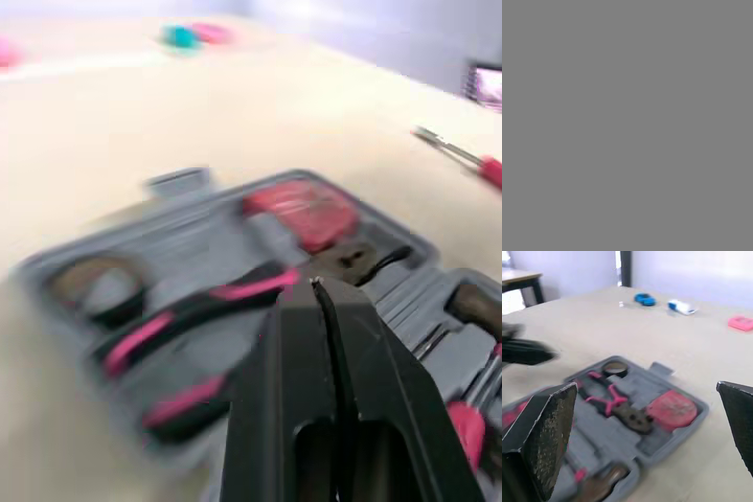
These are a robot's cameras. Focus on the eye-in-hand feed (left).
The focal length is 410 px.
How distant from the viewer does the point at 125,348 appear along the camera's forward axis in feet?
0.508

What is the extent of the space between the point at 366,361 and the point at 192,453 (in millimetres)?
90

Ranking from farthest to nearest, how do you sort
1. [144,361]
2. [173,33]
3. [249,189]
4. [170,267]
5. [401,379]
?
1. [173,33]
2. [249,189]
3. [170,267]
4. [144,361]
5. [401,379]

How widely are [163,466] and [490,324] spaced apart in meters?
0.163

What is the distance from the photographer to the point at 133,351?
6.17 inches

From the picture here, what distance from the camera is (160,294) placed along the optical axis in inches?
7.48

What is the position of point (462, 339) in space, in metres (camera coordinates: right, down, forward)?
(0.098, 0.041, 0.184)

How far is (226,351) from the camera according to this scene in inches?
6.69

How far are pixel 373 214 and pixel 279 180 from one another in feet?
0.219

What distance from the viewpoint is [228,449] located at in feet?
0.184

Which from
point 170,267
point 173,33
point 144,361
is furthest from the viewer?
point 173,33

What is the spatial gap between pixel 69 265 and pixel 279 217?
0.114m

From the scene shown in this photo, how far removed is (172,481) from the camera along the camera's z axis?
0.137 meters

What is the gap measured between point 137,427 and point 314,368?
0.316 ft

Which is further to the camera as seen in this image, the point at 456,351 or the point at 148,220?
the point at 148,220

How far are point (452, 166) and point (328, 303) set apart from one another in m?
0.363

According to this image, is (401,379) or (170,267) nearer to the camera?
(401,379)

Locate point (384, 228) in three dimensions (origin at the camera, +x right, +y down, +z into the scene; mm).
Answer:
(83, -14, 250)

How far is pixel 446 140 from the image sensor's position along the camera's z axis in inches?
16.88

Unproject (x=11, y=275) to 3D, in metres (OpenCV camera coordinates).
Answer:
(-0.116, 0.012, 0.206)

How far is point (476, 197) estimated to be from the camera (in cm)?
33.8

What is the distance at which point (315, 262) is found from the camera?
213 mm

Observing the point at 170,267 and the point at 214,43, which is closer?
the point at 170,267
